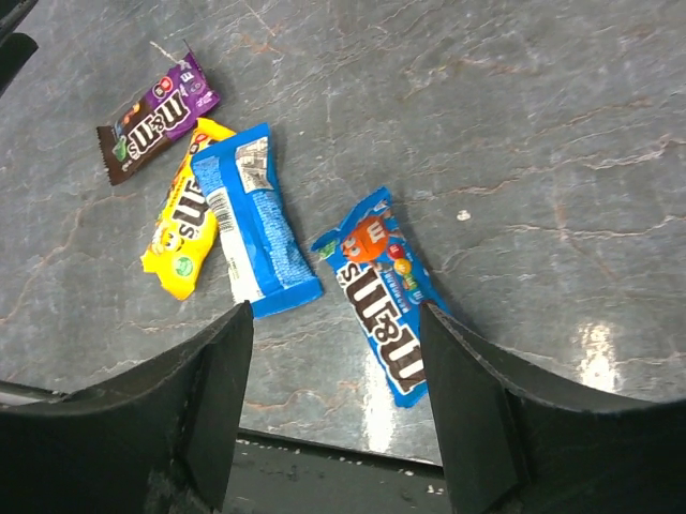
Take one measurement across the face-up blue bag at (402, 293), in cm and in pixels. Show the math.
Physical size ≈ 4.8 cm
Opposite edges: (358, 317), (430, 279)
Size in the image = √((430 − 358)² + (317 − 279)²) = 81 px
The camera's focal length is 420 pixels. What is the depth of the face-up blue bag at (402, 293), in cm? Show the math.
Depth = focal length × physical size / size in the image = 420 × 4.8 / 81 = 24.9 cm
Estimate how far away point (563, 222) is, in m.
0.236
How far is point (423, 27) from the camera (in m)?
0.285
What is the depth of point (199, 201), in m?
0.314
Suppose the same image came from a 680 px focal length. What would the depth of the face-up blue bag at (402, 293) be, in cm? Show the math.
Depth = focal length × physical size / size in the image = 680 × 4.8 / 81 = 40.3 cm
